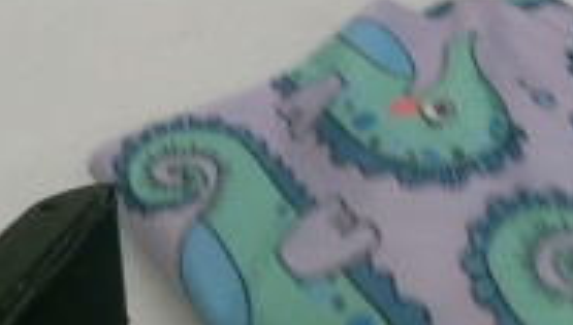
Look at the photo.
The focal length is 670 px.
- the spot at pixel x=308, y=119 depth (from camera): 0.190 meters
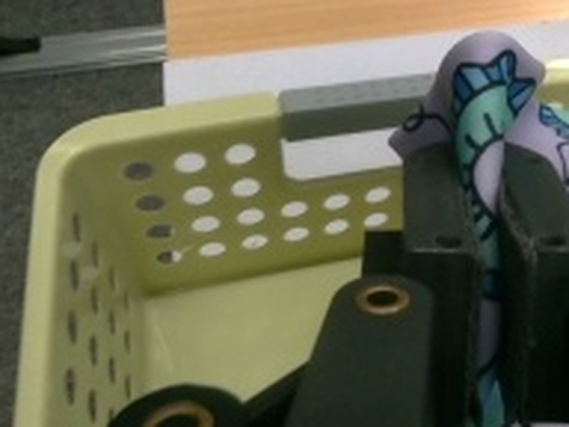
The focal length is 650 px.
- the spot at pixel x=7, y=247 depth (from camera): 1.005 meters
